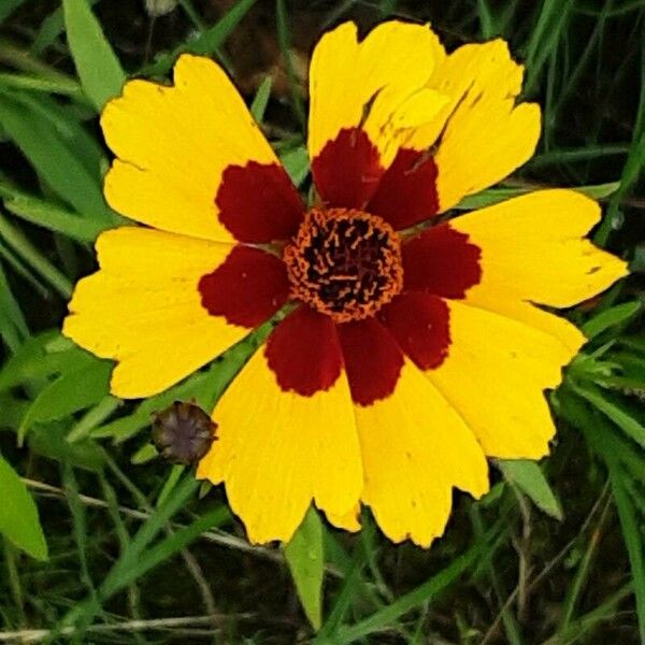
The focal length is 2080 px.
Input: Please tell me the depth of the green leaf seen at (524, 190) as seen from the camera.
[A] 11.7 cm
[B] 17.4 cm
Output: B
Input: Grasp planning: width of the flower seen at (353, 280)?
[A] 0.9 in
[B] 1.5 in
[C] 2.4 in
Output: B
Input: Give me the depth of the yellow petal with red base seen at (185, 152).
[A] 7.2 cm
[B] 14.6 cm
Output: B
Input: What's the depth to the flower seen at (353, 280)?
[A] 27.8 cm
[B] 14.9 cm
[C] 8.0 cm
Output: B
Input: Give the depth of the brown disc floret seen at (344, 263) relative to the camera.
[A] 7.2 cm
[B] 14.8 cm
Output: B
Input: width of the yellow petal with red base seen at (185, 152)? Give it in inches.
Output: 0.5 in
